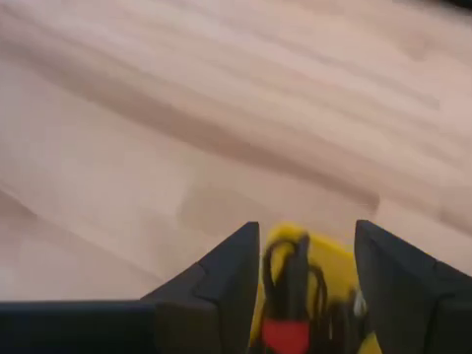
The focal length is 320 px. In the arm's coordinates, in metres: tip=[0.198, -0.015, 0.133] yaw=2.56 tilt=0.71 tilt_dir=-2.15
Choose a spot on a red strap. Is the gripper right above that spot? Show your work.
Red strap: at (285, 333)
Going straight down, the gripper lands at: (296, 261)
Offset right in the image ≈ -0.007 m
Offset up in the image ≈ -0.042 m
Image right, in the arm's axes = (cos(yaw), sin(yaw)) = (cos(2.56), sin(2.56)) = (-0.836, 0.549)
Image up, in the arm's axes = (-sin(yaw), cos(yaw)) = (-0.549, -0.836)
Move = offset right * image right + offset up * image up = -0.007 * (-0.836, 0.549) + (-0.042) * (-0.549, -0.836) = (0.029, 0.031) m
Target = tip + move = (0.198, -0.015) + (0.029, 0.031) = (0.227, 0.016) m
Distance to move = sqrt(0.029^2 + 0.031^2) = 0.042 m
Lined up (within 0.02 m)? 0.042 >= 0.02, so no
